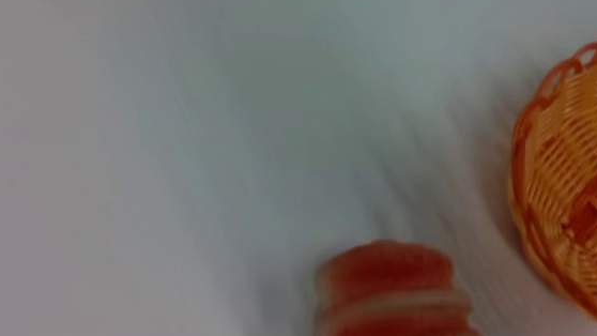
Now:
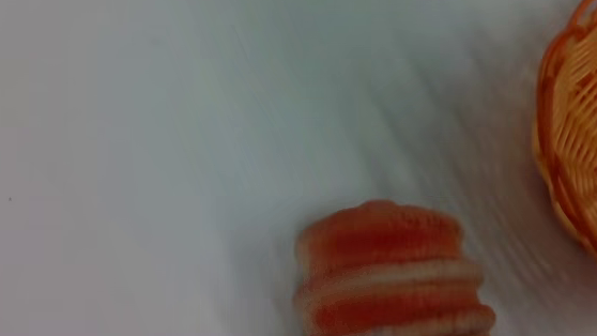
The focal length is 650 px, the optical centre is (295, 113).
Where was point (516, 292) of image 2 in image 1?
[496, 323]
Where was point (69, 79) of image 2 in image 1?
[121, 131]
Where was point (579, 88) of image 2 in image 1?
[543, 149]
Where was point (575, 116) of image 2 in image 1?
[540, 172]
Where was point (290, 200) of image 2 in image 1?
[307, 239]
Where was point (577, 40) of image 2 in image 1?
[541, 108]
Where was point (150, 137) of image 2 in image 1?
[189, 182]
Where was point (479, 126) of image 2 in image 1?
[462, 180]
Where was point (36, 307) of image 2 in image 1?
[97, 328]
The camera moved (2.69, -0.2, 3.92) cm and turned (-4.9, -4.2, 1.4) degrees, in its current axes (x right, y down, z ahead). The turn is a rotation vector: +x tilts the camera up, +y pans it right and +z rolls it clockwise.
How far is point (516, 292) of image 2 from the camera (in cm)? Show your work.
In image 1: (496, 323)
Lens distortion: small
Without the rotation = (496, 323) rotated by (4.9, 4.2, -1.4) degrees = (549, 262)
Shift in x = 549 - 516 = 33 px
Pixels from centre = 549 - 295 = 254 px
Depth = (focal length × move right - pixels from centre × move ahead) / shift = (650 × 2.69 - 254 × 3.92) / 33 = (1748.5 - 995.68) / 33 = 752.82 / 33 = 22.8 cm
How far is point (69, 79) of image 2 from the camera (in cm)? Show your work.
In image 1: (121, 131)
Lens distortion: small
Without the rotation = (121, 131) rotated by (4.9, 4.2, -1.4) degrees = (171, 79)
Shift in x = 171 - 69 = 102 px
Pixels from centre = 171 - 295 = -124 px
Depth = (focal length × move right - pixels from centre × move ahead) / shift = (650 × 2.69 - (-124) × 3.92) / 102 = (1748.5 - (-486.08)) / 102 = 2234.58 / 102 = 21.9 cm
